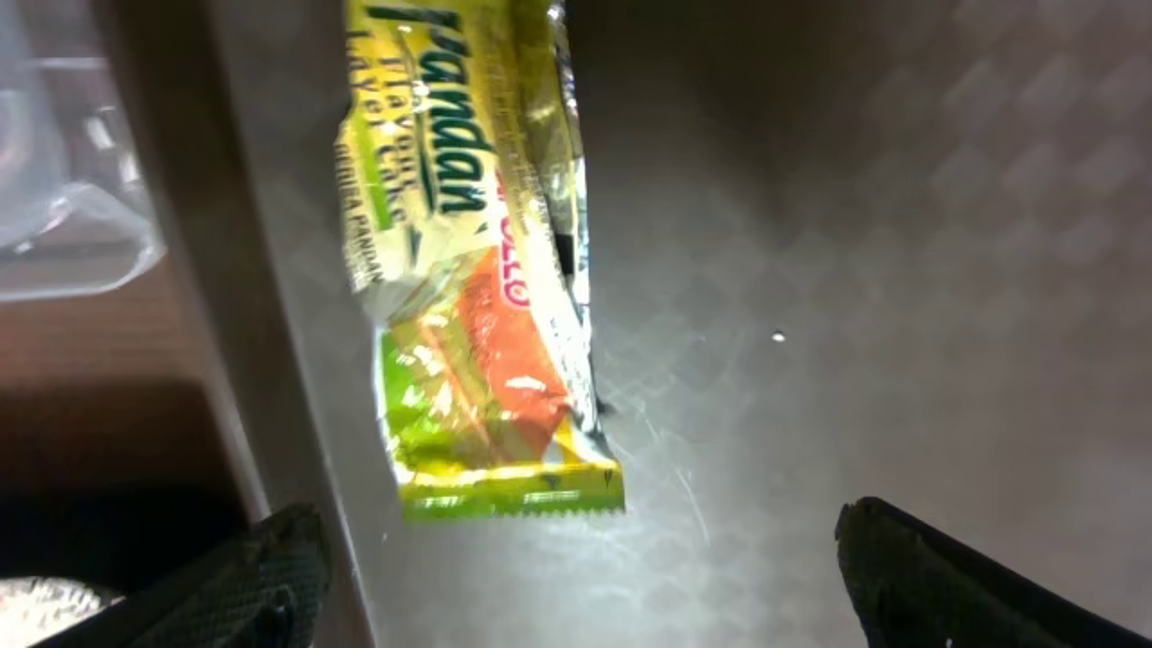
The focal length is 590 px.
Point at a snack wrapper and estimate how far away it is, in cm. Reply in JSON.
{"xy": [458, 144], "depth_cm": 12.0}
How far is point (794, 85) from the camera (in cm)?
12.9
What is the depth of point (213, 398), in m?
0.152
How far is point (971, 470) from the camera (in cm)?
17.0
